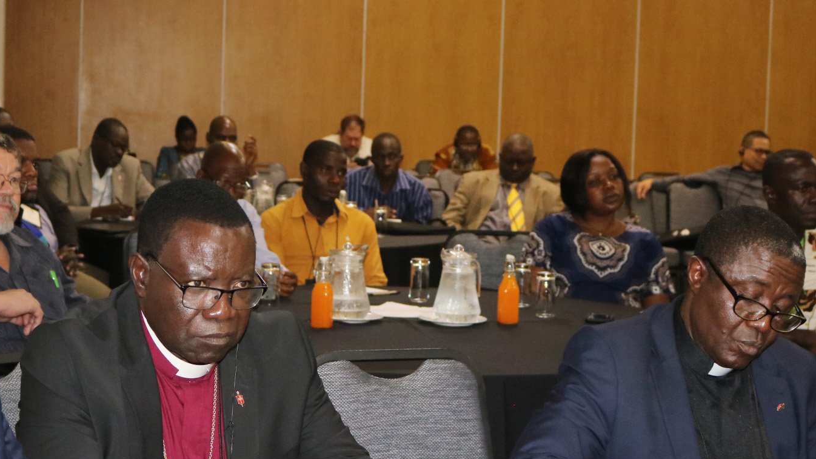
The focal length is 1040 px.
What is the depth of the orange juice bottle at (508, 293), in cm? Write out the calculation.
Opposite edges: (510, 254), (507, 324)
Real size ≈ 27.3 cm
Size in the image = √((510 - 507)² + (324 - 254)²) = 70 px
Distance = focal length · real size / size in the image = 1040 · 27.3 / 70 = 405.6 cm
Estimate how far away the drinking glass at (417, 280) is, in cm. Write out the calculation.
Opposite edges: (419, 257), (419, 304)
Real size ≈ 20.4 cm
Size in the image = 304 - 257 = 47 px
Distance = focal length · real size / size in the image = 1040 · 20.4 / 47 = 451.4 cm
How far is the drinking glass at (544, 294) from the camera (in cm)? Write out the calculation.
Opposite edges: (546, 270), (544, 318)
Real size ≈ 19.6 cm
Size in the image = √((546 - 544)² + (318 - 270)²) = 48 px
Distance = focal length · real size / size in the image = 1040 · 19.6 / 48 = 424.7 cm
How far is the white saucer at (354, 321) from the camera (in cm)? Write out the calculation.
Opposite edges: (334, 321), (380, 315)
Real size ≈ 18.1 cm
Size in the image = √((380 - 334)² + (321 - 315)²) = 46 px
Distance = focal length · real size / size in the image = 1040 · 18.1 / 46 = 409.2 cm
